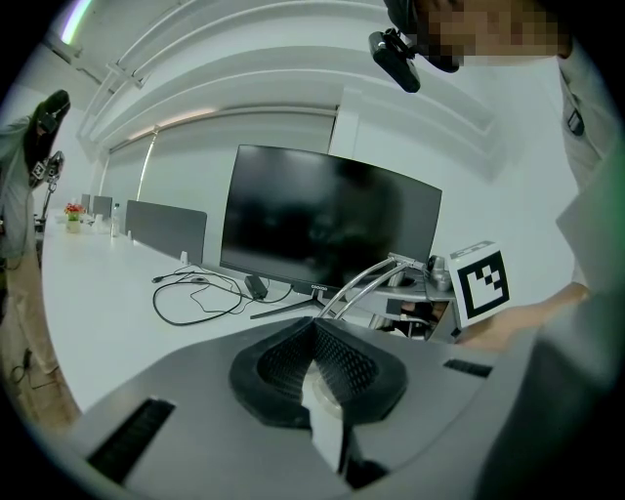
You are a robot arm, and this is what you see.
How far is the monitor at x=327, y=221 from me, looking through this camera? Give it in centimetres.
roughly 37.4 cm
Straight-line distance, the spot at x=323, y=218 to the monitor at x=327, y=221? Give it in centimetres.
roughly 1.3 cm
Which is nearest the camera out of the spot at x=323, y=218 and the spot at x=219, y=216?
the spot at x=323, y=218
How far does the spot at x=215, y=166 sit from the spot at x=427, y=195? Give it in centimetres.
roughly 117.7 cm
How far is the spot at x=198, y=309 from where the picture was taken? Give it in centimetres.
roughly 33.0 cm
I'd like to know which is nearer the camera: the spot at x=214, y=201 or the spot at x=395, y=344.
the spot at x=395, y=344
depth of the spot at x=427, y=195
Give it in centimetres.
roughly 35.2 cm
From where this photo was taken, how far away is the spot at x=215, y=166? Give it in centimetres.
roughly 82.2 cm
